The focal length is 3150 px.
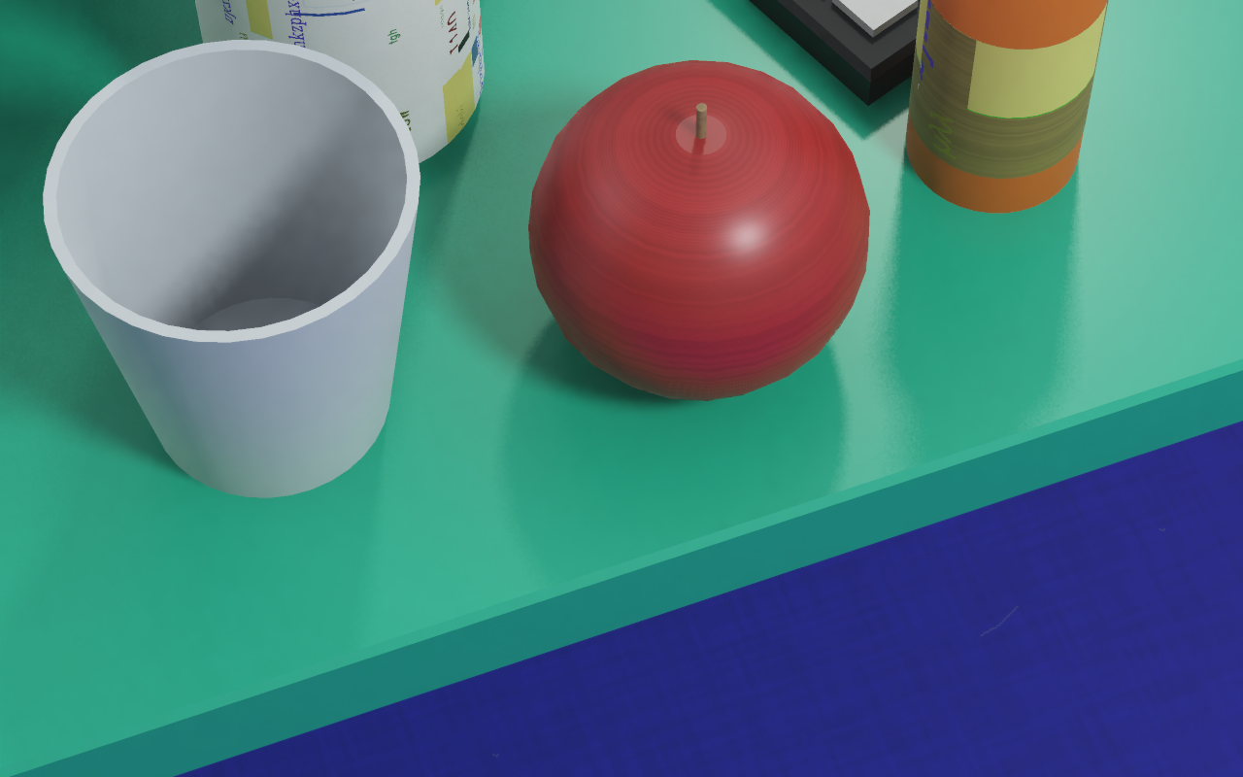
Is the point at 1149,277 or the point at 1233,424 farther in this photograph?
the point at 1233,424

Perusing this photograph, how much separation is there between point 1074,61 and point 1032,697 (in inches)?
28.67

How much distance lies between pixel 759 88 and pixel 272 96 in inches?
4.53

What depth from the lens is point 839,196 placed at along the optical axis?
73.8 cm

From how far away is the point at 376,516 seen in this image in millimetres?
764

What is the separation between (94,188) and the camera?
28.81 inches

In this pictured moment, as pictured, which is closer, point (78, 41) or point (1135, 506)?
point (78, 41)

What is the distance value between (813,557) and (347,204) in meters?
0.146

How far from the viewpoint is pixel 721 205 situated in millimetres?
724

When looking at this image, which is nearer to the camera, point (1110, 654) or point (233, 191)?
point (233, 191)

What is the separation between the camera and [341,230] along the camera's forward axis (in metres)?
0.767

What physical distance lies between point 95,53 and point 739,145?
20.6 cm

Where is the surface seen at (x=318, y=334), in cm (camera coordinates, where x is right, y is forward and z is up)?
(-6.7, 69.7, 1.2)

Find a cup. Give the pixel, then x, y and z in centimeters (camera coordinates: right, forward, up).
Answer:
(243, 241), at (-9.4, 77.9, 3.6)

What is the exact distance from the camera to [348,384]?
2.392 ft

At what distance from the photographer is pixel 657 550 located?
0.758 metres

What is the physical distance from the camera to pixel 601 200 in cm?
73.0

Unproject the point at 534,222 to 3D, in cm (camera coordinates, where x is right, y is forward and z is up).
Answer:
(-2.1, 75.2, 4.0)
